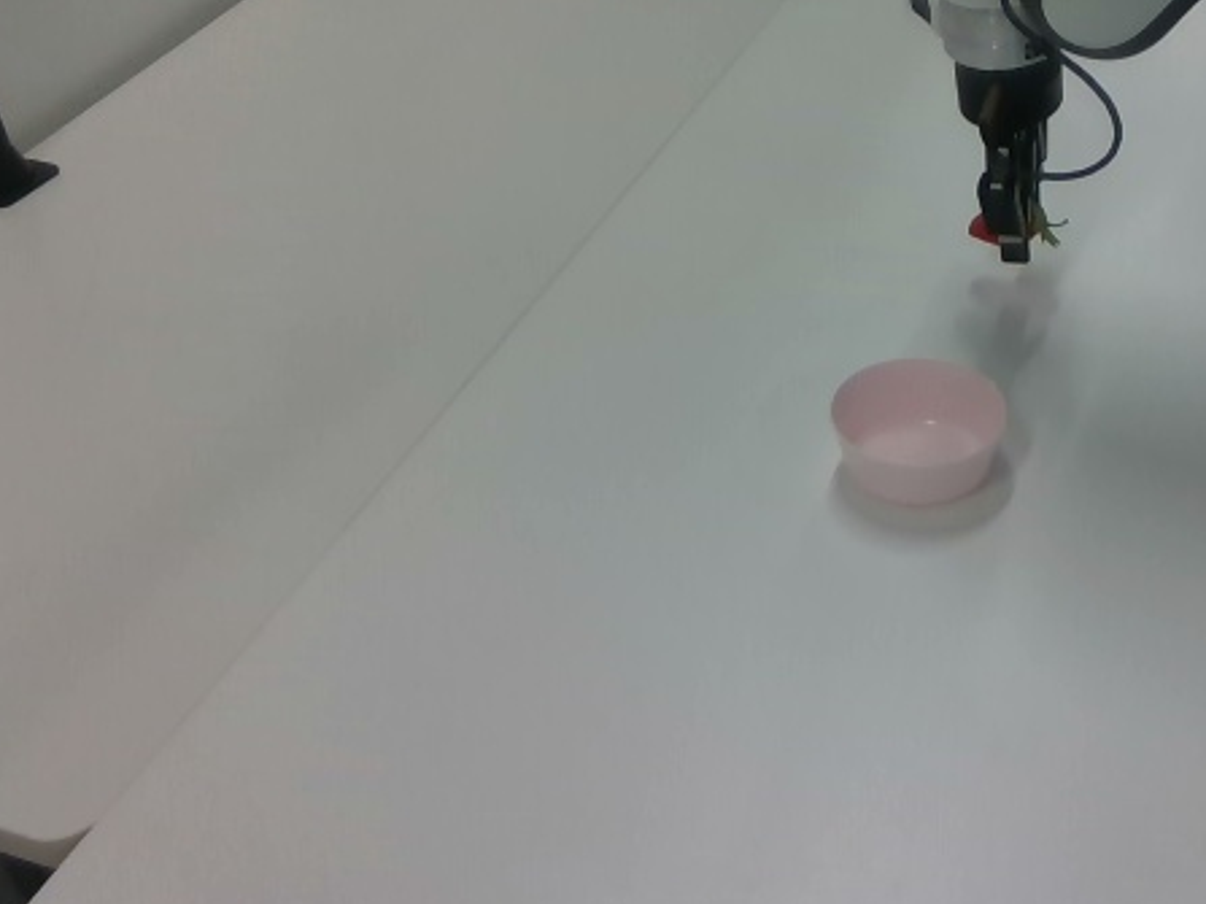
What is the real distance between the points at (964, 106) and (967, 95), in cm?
1.2
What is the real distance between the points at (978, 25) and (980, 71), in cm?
4.8
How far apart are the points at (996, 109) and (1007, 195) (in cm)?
6.1
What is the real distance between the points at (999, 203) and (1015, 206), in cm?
1.2
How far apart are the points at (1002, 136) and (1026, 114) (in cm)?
2.4
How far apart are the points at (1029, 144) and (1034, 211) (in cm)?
9.7
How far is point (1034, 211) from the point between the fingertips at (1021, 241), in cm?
2.6
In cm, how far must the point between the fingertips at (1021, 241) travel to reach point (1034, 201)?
3.2
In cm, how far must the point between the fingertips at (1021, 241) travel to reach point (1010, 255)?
3.4
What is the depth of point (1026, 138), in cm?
118.5
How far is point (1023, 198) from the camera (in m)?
1.200
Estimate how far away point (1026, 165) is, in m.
1.188
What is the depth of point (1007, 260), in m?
1.237
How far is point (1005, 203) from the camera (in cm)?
116.4
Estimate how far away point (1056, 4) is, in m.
0.972
